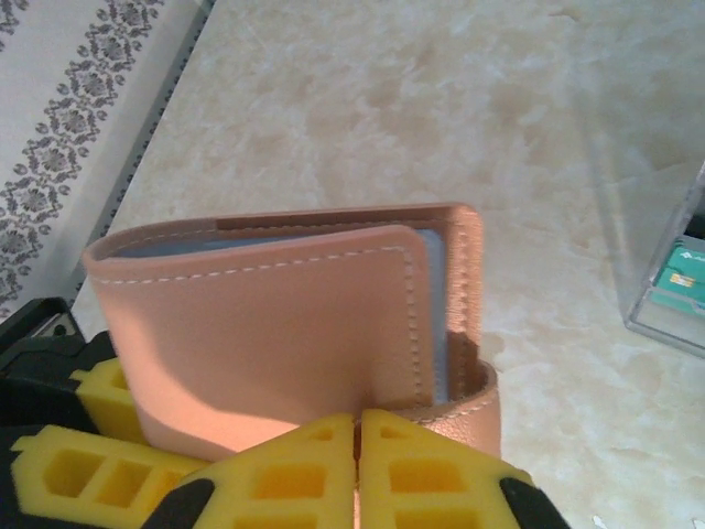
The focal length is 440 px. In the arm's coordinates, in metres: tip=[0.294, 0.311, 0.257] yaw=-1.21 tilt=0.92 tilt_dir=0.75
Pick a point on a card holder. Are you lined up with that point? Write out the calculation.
Card holder: at (256, 325)
Spot straight below the gripper: (512, 438)
Error right in the image ~ -0.008 m
Error up in the image ~ 0.019 m
Image right, in the arm's axes = (cos(yaw), sin(yaw)) = (cos(-1.21), sin(-1.21)) = (0.353, -0.936)
Image up, in the arm's axes = (-sin(yaw), cos(yaw)) = (0.936, 0.353)
Move = error right * image right + error up * image up = -0.008 * (0.353, -0.936) + 0.019 * (0.936, 0.353) = (0.015, 0.014) m
Target = tip + move = (0.294, 0.311) + (0.015, 0.014) = (0.309, 0.325) m
Length of the move = sqrt(0.015**2 + 0.014**2) = 0.021 m
Lined up (within 0.02 m)? 0.021 >= 0.02, so no
